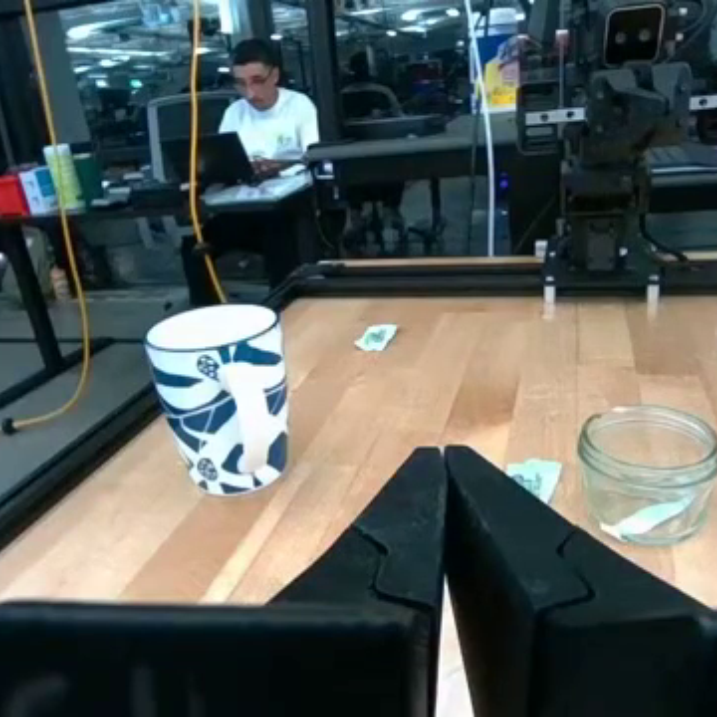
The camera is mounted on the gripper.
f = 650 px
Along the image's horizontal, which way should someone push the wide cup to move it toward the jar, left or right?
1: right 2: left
1
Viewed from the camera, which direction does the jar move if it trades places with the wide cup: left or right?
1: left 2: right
1
